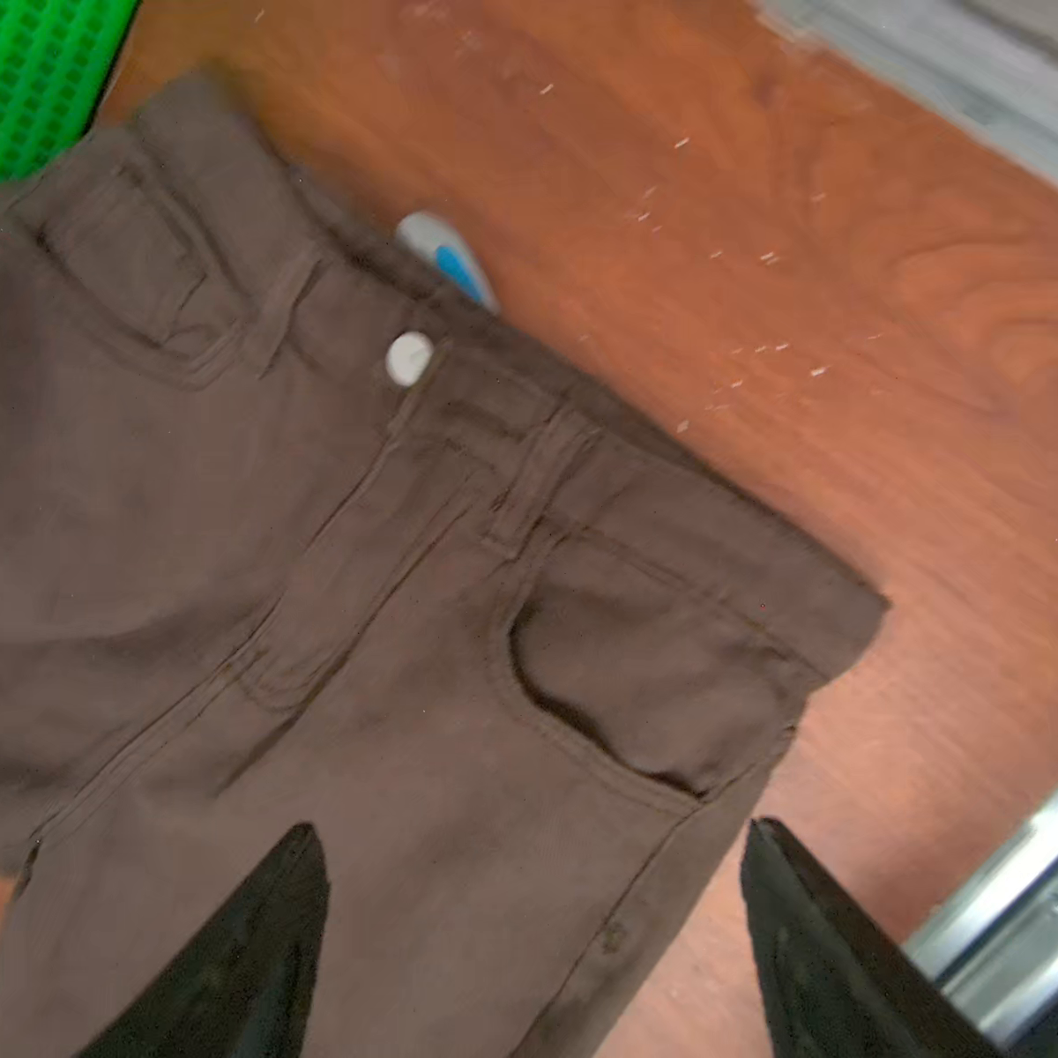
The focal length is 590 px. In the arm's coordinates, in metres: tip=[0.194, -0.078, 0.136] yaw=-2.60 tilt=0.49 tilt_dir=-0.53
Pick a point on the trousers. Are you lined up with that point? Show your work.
Trousers: pixel (152, 589)
Where the gripper would land: (631, 673)
Gap right in the picture ≈ -0.204 m
Gap up in the picture ≈ 0.019 m
Picture right, in the arm's axes = (cos(yaw), sin(yaw)) = (cos(-2.60), sin(-2.60)) = (-0.857, -0.516)
Picture up, in the arm's axes = (-sin(yaw), cos(yaw)) = (0.516, -0.857)
Move = gap right × picture right + gap up × picture up = -0.204 × (-0.857, -0.516) + 0.019 × (0.516, -0.857) = (0.185, 0.089) m
New position = tip + move = (0.194, -0.078) + (0.185, 0.089) = (0.379, 0.011) m
Length of the move = √(0.185² + 0.089²) = 0.205 m
Lined up (within 0.02 m)? 0.205 ≥ 0.02, so no
